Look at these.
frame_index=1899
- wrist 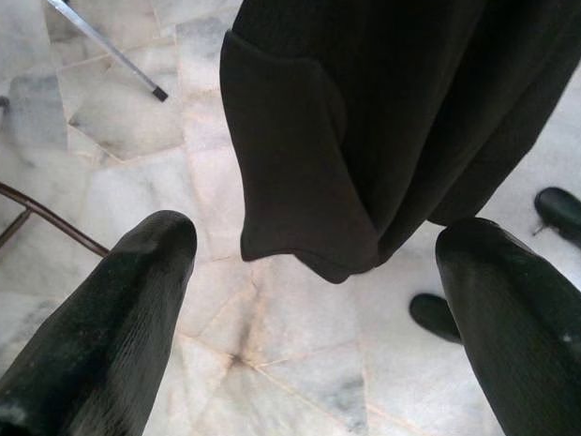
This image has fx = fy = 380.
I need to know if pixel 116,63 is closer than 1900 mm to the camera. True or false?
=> true
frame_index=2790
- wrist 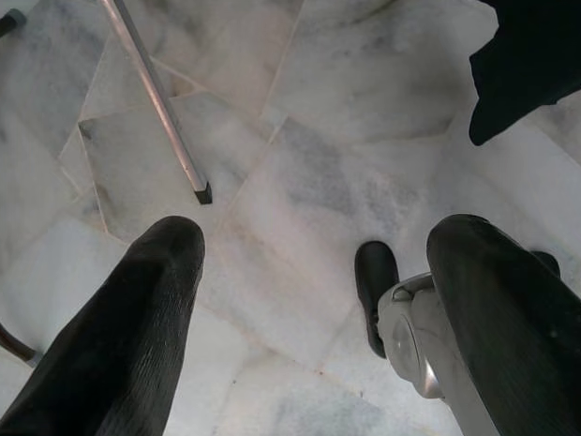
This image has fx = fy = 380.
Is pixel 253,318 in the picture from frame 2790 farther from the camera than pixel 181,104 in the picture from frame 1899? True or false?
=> false
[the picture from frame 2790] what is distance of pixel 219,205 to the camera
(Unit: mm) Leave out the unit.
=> 637
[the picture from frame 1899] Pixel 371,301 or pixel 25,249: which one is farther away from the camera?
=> pixel 25,249
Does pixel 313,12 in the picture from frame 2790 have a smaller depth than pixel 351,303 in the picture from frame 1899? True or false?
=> true
